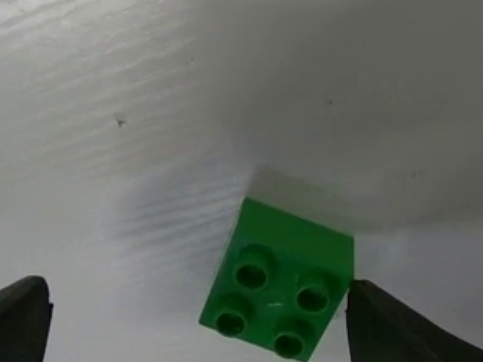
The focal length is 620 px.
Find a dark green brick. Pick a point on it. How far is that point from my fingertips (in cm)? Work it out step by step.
Where the fingertips would meet: at (195, 293), depth ≈ 14.9 cm
Dark green brick: at (277, 299), depth ≈ 15.6 cm
Ahead = object depth - fingertip depth = 15.6 - 14.9 = 0.7 cm
Right of the fingertips ≈ 2.0 cm
Down from the fingertips ≈ 0.2 cm
Distance = √(ahead² + right² + down²) = √(0.7² + 2.0² + 0.2²) = 2.1 cm
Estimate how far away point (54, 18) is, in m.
0.151
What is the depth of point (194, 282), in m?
0.182
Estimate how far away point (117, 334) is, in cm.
19.8
